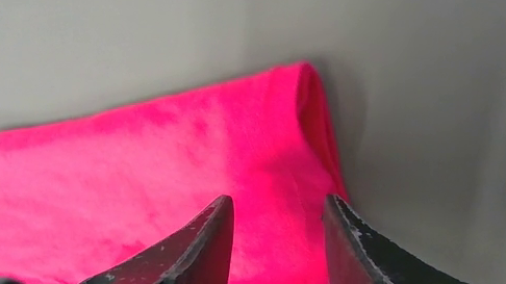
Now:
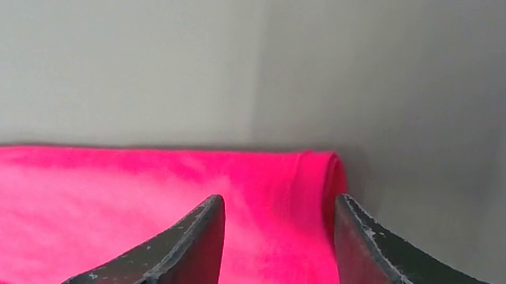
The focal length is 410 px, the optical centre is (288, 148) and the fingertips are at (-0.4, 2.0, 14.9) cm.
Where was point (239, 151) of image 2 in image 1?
[211, 85]
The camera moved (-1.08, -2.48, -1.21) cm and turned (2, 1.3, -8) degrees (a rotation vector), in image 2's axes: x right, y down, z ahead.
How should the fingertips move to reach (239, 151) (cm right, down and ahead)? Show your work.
Match in image 1: (211, 85)
Lens distortion: small
Without the rotation = (211, 85) rotated by (-2, -1.3, 8) degrees = (210, 89)
Disparity in y = 89 − 151 = -62 px
Pixels from centre = 89 − 148 = -59 px
Depth = (focal length × move down − pixels from centre × move ahead) / disparity = (410 × (-2.48) − (-59) × (-1.21)) / (-62) = (-1016.8 − 71.39) / (-62) = -1088.19 / (-62) = 17.6 cm
Right of the camera = (x − centre x) × depth / focal length = (239 − 288) × 17.6 / 410 = -2.1 cm
Down from the camera = (y − centre y) × depth / focal length = (151 − 148) × 17.6 / 410 = 0.1 cm
From the fingertips = (right, down, depth) − fingertips = (-2.1, 0.1, 17.6) − (-0.4, 2.0, 14.9) = (-1.7, -1.9, 2.7) cm
Between the fingers? no
